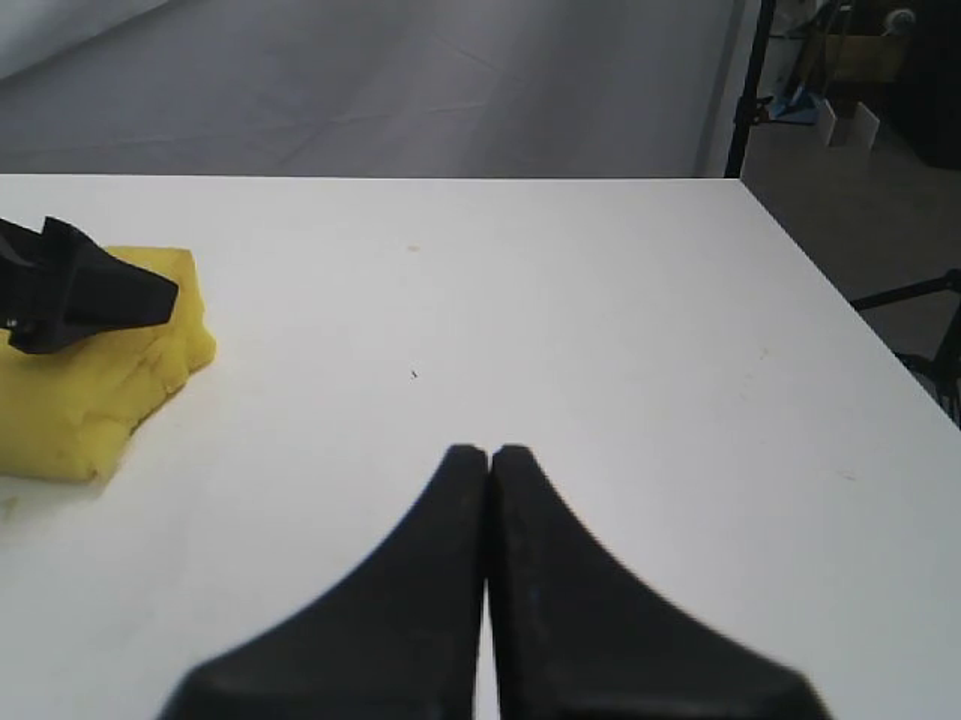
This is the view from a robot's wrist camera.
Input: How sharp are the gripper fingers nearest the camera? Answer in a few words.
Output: Slightly blurry, out of focus
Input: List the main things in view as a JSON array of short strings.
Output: ["white tabletop", "yellow cloth-like item", "black gripper at the left edge", "dark gripper fingers at the bottom edge", "grey sheet or curtain", "black pole", "background clutter"]
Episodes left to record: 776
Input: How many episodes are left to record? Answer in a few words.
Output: 776 episodes
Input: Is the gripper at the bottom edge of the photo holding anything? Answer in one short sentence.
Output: No, the gripper at the bottom edge isn't holding anything.
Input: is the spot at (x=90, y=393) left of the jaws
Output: yes
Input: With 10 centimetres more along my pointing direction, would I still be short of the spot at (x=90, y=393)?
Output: yes
